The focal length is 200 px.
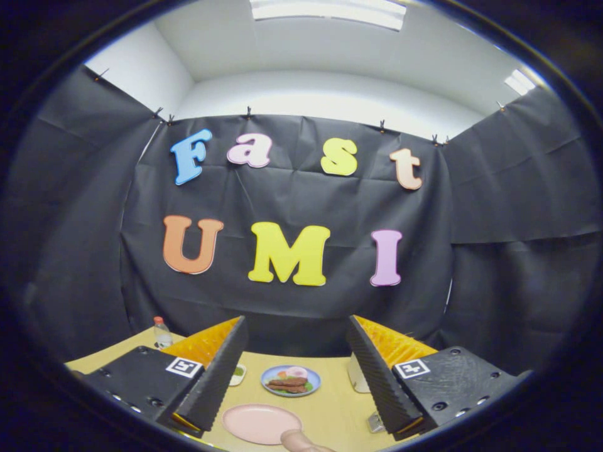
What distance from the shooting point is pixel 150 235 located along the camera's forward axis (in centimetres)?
80.7

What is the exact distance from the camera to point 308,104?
108.8cm

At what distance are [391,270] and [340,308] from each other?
31.3cm

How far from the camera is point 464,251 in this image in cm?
74.5

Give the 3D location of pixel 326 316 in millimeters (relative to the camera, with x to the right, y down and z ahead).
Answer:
(111, 455, 806)

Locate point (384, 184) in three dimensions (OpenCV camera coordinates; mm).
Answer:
(416, -244, 944)

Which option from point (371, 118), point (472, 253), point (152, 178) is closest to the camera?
point (472, 253)

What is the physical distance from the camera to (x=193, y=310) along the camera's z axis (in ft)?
2.516

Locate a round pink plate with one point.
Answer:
(257, 422)

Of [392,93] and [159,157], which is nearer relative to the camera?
[159,157]

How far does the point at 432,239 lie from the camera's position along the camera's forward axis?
0.862 m

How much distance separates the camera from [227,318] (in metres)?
0.776

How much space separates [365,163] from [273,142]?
0.496 m

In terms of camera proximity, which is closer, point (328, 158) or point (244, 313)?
point (244, 313)

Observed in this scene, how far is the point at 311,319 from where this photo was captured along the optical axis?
2.630 ft

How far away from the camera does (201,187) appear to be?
0.894m

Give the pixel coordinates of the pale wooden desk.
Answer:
(331,408)

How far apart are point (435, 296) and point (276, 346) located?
2.720 feet

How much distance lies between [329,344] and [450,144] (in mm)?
1452
